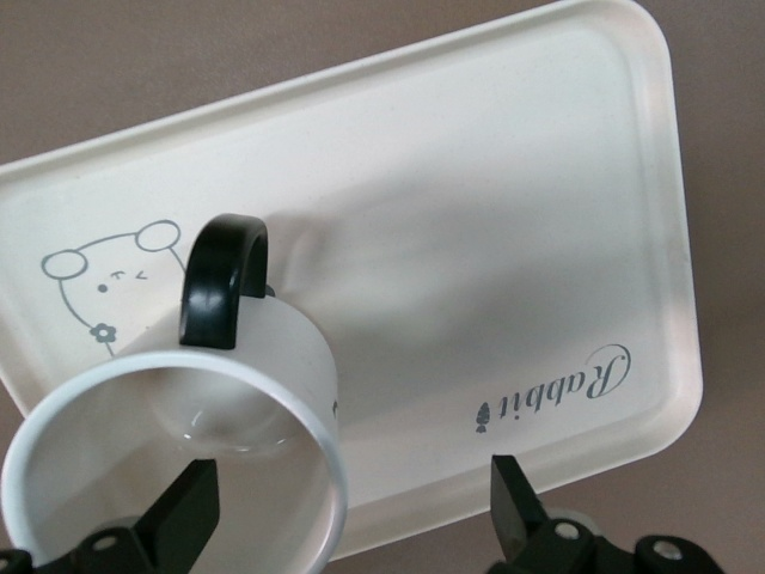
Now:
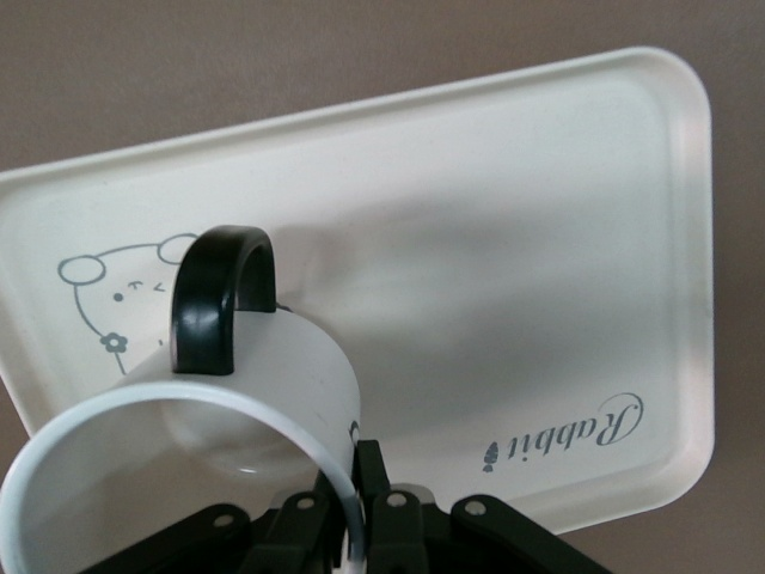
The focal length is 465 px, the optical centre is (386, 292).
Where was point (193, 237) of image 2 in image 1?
[168, 223]
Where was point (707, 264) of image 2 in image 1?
[680, 208]
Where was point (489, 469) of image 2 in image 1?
[482, 429]
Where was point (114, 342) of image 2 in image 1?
[103, 332]
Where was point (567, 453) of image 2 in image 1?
[558, 408]
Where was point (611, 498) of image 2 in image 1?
[606, 449]
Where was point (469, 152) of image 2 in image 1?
[431, 115]
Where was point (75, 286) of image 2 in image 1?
[60, 281]
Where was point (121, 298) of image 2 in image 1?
[105, 289]
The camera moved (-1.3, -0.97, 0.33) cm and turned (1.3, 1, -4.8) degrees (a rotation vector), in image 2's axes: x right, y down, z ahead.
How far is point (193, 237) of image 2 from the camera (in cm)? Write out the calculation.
In image 1: (168, 223)
Lens distortion: small
With the camera's turn undone = (168, 223) rotated by (-1.3, -1, 4.8) degrees = (165, 215)
Disparity in x = 165 − 193 = -28 px
Pixels from centre = 165 − 386 = -221 px
Depth = (focal length × move right − pixels from centre × move ahead) / disparity = (465 × (-1.3) − (-221) × 0.33) / (-28) = (-604.5 − (-72.93)) / (-28) = -531.57 / (-28) = 19.0 cm
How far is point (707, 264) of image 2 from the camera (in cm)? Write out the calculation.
In image 1: (680, 208)
Lens distortion: small
With the camera's turn undone = (680, 208) rotated by (-1.3, -1, 4.8) degrees = (673, 244)
Disparity in x = 673 − 707 = -34 px
Pixels from centre = 673 − 386 = 287 px
Depth = (focal length × move right − pixels from centre × move ahead) / disparity = (465 × (-1.3) − 287 × 0.33) / (-34) = (-604.5 − 94.71) / (-34) = -699.21 / (-34) = 20.6 cm
